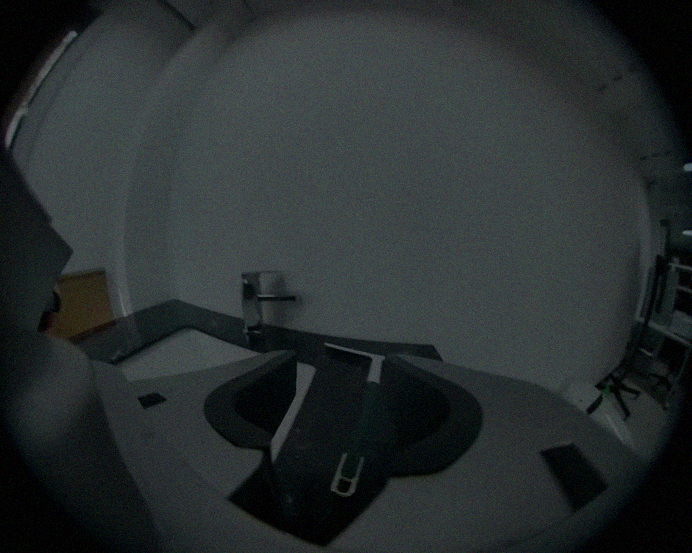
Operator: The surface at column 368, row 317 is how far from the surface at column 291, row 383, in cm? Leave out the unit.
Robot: 31.1
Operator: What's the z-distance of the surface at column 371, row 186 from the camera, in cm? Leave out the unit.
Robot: 32.9
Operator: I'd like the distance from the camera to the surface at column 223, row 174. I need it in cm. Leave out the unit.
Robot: 37.5
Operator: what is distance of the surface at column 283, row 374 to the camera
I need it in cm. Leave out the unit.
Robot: 7.2
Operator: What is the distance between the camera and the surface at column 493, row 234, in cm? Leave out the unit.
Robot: 29.6
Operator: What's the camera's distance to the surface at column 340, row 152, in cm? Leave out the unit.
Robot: 32.6
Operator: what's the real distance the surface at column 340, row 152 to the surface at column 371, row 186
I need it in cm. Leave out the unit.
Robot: 11.3
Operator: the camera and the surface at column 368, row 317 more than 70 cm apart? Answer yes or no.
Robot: No
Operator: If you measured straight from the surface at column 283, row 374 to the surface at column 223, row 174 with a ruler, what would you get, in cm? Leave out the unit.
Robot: 57.6
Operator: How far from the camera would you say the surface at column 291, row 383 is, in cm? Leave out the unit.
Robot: 8.0
